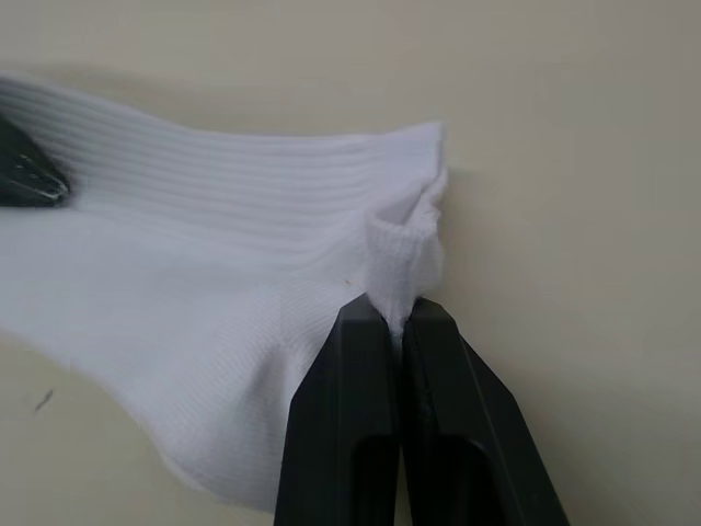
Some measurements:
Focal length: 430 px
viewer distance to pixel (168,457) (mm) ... 76
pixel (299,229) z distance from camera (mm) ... 116
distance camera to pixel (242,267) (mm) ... 114
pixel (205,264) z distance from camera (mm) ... 117
